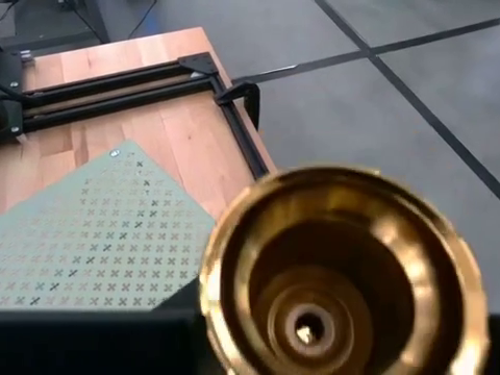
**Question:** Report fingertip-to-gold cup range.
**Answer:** 2.6cm

